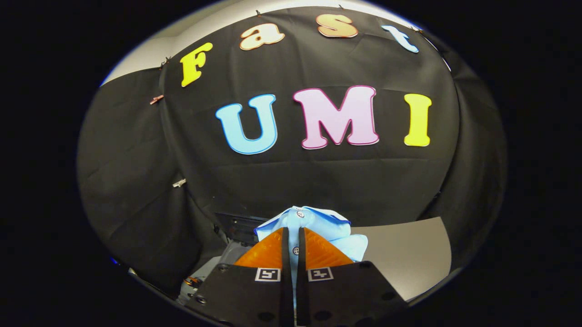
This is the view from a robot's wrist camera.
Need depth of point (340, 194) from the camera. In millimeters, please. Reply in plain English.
789 millimeters or so.
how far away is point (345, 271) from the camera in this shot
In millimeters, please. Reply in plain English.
62 millimeters.
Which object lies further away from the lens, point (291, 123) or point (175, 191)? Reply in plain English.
Point (175, 191) is further away.
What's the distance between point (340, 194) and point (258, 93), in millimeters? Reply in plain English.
Best guess: 726 millimeters.
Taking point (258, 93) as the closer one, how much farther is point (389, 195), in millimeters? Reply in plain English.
Estimated 143 millimeters.
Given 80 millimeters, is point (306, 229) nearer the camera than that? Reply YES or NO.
NO
